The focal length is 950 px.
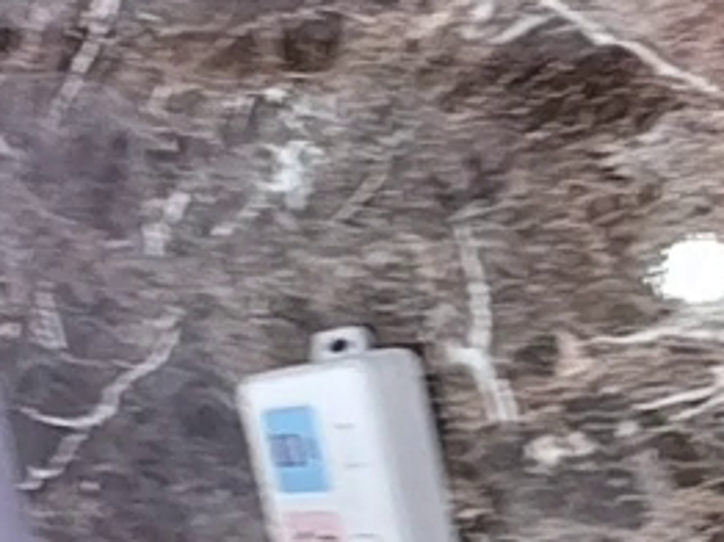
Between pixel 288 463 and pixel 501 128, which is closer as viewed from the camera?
pixel 501 128

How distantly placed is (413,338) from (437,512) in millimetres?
65

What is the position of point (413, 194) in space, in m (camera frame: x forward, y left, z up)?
(0.346, -0.019, 0.028)

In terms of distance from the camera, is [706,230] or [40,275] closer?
[706,230]

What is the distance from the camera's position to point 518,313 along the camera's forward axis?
0.32m

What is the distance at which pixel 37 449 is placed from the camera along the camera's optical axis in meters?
0.64

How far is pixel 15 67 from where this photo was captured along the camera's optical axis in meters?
0.59

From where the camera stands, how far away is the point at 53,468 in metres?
0.62

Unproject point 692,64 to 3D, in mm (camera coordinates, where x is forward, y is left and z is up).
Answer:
(259, -94, 61)

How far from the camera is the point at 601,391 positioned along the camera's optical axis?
0.29 metres

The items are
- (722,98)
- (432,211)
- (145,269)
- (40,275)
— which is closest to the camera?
(722,98)

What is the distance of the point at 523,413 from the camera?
318 mm

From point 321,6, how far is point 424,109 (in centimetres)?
7.0

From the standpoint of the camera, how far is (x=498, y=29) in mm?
309

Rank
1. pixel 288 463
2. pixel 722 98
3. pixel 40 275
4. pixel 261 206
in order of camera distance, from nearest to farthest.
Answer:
pixel 722 98, pixel 288 463, pixel 261 206, pixel 40 275

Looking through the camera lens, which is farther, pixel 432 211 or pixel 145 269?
pixel 145 269

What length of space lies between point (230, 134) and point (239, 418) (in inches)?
5.24

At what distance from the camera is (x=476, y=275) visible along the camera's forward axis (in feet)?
1.07

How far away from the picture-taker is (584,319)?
0.972ft

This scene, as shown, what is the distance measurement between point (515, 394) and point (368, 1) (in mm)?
156

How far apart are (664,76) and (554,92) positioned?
0.04 metres

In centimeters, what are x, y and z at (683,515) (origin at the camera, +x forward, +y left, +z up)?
(27.5, -10.0, -7.6)

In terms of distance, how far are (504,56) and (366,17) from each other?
0.07 m
